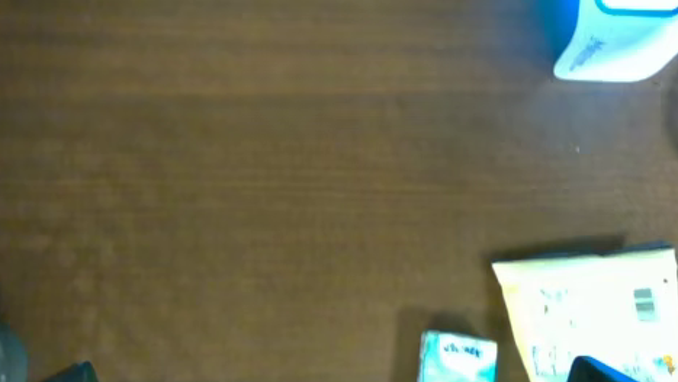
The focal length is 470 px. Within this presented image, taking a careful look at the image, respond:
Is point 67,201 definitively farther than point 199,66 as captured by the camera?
No

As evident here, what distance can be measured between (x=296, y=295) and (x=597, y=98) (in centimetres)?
31.2

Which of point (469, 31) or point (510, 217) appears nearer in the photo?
point (510, 217)

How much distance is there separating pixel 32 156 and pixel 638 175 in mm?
514

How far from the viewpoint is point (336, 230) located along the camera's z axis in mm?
386

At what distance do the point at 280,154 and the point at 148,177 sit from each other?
0.112 meters

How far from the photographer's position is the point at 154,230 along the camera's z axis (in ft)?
1.257

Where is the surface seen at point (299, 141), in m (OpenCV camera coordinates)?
(-0.033, -0.041, 0.404)

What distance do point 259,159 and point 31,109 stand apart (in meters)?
0.202

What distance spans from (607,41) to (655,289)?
0.193 metres

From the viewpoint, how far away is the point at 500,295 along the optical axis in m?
0.376

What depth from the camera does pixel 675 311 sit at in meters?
0.342

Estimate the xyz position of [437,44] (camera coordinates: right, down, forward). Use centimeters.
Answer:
(8.8, -13.0, 42.7)

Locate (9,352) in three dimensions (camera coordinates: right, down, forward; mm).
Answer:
(-238, 116, 330)

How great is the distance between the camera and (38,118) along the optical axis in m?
0.404

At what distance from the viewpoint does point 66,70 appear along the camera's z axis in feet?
1.359

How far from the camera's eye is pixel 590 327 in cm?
34.0

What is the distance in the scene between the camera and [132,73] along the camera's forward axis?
1.361 ft

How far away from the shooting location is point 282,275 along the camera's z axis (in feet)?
1.236

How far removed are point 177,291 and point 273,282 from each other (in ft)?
0.252

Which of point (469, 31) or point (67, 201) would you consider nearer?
point (67, 201)
